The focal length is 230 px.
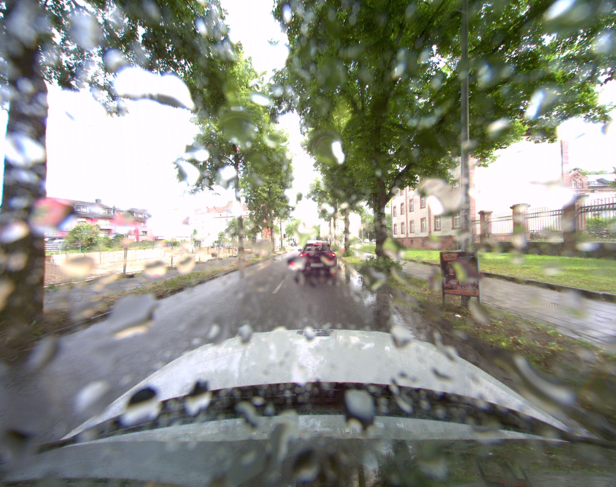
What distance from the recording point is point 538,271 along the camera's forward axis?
26.1 feet

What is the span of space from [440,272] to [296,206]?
26.5 meters

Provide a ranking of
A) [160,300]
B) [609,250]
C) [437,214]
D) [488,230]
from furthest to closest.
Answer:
1. [437,214]
2. [488,230]
3. [609,250]
4. [160,300]

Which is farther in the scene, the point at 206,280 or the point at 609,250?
the point at 609,250

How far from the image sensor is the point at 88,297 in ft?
21.1

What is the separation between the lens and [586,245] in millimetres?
12956

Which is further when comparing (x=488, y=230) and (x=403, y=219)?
(x=403, y=219)

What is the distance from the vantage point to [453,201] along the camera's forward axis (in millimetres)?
25334

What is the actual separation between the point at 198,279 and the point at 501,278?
11443mm

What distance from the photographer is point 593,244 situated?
41.3 ft

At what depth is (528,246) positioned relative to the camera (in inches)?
648

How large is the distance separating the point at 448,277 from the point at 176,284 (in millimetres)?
8547

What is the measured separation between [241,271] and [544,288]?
12434mm

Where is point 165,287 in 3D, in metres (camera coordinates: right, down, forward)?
(-5.03, 1.53, 7.88)

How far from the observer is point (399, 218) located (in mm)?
41072

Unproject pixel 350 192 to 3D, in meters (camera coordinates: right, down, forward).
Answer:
(3.29, -4.21, 20.03)

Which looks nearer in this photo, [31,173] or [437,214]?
[31,173]

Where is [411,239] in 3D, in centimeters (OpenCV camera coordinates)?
(1567, -43, 3640)

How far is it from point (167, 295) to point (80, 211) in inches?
2961

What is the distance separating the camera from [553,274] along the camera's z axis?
7.32 meters

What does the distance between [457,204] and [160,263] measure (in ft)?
169

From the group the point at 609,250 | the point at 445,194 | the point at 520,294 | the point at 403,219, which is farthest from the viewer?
the point at 403,219

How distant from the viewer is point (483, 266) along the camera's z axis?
9.93m
